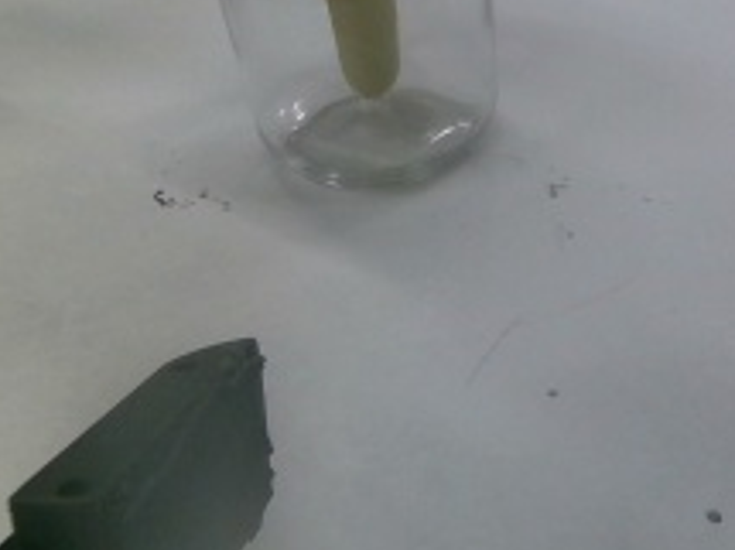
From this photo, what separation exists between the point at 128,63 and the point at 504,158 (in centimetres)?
19.3

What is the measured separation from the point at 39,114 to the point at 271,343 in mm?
186

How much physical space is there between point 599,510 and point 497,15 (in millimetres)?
268

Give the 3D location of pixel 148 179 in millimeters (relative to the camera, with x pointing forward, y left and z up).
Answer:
(277, 74, 33)

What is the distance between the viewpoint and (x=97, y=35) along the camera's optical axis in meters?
0.391

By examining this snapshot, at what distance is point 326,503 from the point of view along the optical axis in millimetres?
160

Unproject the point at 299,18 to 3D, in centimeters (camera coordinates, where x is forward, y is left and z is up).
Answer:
(22.1, 1.8, 7.2)

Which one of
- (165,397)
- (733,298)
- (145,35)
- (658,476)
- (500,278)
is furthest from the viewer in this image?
(145,35)

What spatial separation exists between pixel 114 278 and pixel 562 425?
0.141m

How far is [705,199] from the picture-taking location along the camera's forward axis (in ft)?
0.719

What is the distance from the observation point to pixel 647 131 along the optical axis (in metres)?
0.255

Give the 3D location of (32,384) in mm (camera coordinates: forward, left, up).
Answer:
(205, 84, -29)

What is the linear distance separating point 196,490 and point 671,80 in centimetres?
26.4

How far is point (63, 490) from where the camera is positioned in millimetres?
69

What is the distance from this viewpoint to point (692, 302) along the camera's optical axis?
0.187 metres

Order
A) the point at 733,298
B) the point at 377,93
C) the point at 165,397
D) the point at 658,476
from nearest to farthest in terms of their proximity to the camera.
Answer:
1. the point at 165,397
2. the point at 658,476
3. the point at 733,298
4. the point at 377,93

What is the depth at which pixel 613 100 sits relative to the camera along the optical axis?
276 mm

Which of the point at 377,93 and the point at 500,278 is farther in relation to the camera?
the point at 377,93

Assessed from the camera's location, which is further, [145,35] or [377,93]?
[145,35]

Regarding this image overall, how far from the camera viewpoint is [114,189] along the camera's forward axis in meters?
0.276

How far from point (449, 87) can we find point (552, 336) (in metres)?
0.092

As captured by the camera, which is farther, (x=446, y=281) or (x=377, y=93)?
(x=377, y=93)

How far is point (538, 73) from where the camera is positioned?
30.0cm
